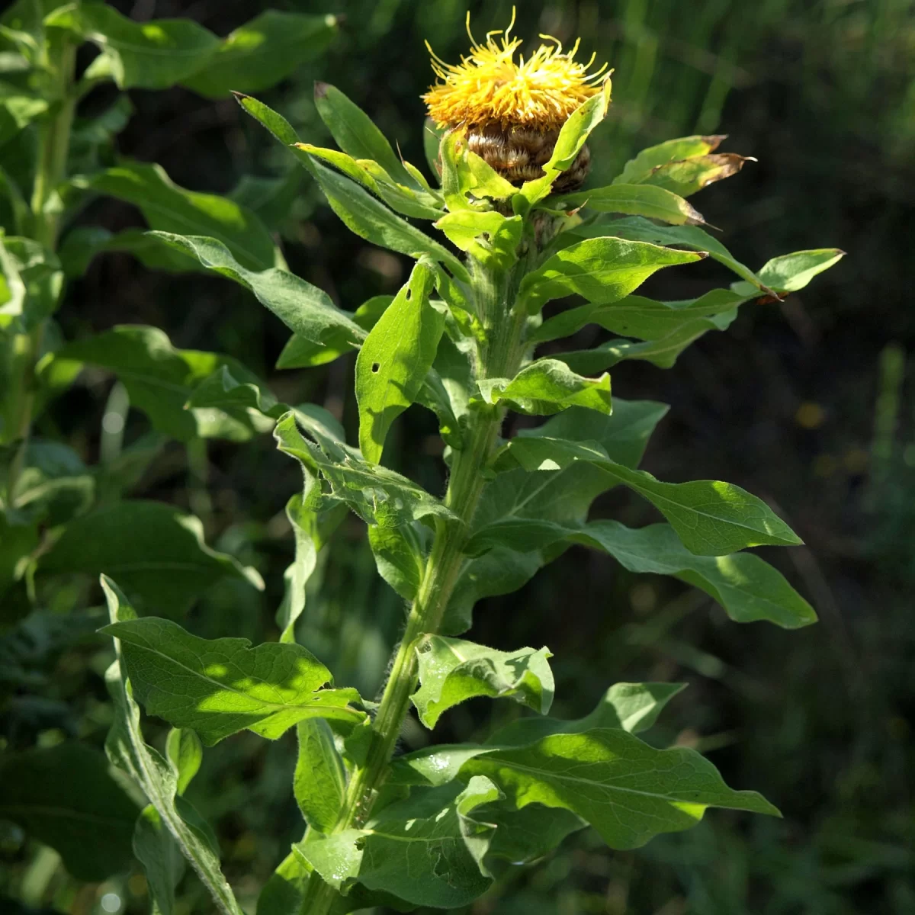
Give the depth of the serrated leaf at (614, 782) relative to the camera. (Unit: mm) 531 mm
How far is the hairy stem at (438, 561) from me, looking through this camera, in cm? 55.4 cm
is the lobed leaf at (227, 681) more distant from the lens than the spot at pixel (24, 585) no
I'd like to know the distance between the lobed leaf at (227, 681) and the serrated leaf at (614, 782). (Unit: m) 0.129 m
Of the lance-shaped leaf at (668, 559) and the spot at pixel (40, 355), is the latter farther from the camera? yes
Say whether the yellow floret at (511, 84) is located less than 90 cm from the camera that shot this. yes
